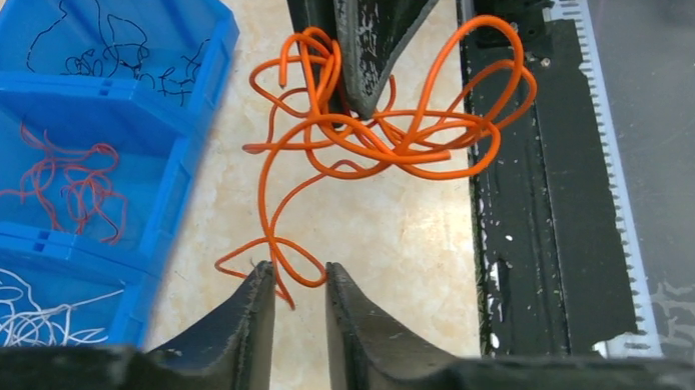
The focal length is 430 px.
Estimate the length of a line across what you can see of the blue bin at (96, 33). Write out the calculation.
Actual span ≈ 25.1 cm
Edge pixels: (2, 10), (229, 62)
Span in pixels = √((229 - 2)² + (62 - 10)²) = 233 px
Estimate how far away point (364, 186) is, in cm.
44.3
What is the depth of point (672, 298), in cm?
35.4
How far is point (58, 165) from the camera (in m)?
0.513
